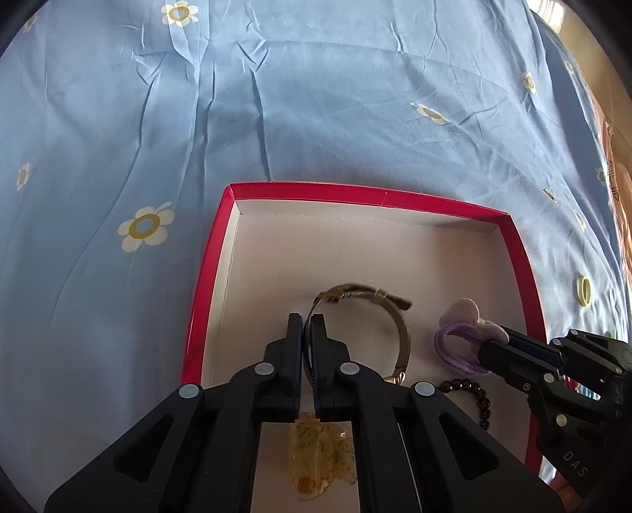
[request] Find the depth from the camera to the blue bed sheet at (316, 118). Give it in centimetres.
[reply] 19.2 cm
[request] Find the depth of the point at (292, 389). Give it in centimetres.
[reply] 7.1 cm
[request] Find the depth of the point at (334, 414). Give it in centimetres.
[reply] 6.5 cm
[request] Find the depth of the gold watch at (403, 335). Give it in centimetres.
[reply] 11.9 cm
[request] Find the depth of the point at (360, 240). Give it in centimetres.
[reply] 15.0 cm
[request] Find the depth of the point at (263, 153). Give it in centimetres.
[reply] 17.7 cm
